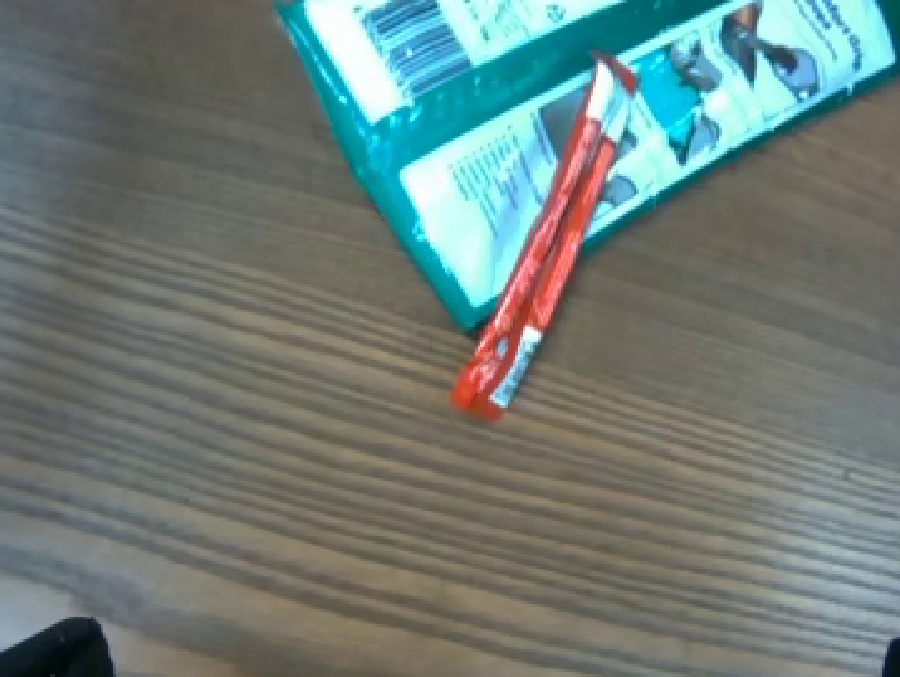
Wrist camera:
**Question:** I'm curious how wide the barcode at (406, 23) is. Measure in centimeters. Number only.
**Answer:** 2.8

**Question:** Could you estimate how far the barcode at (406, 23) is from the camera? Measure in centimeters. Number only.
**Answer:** 31.1

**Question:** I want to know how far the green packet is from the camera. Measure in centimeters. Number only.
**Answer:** 35.8

